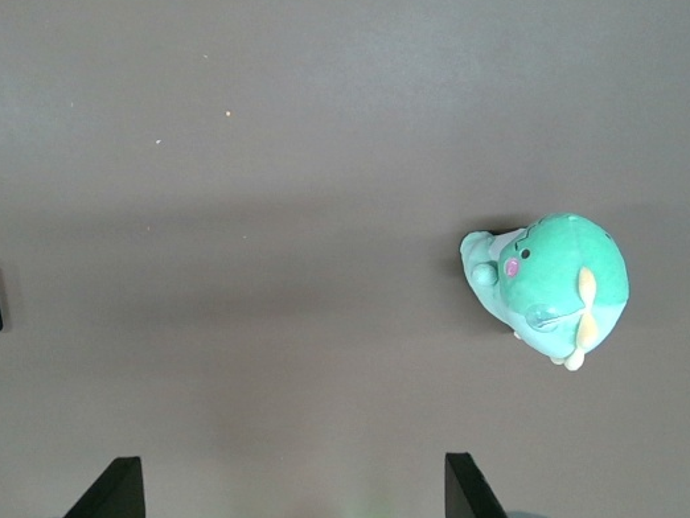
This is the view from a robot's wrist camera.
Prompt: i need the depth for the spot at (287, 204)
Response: 569 mm

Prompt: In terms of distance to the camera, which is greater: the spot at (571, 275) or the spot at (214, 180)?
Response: the spot at (214, 180)

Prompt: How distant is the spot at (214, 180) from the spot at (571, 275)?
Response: 371 mm

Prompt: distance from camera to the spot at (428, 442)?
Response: 644 mm

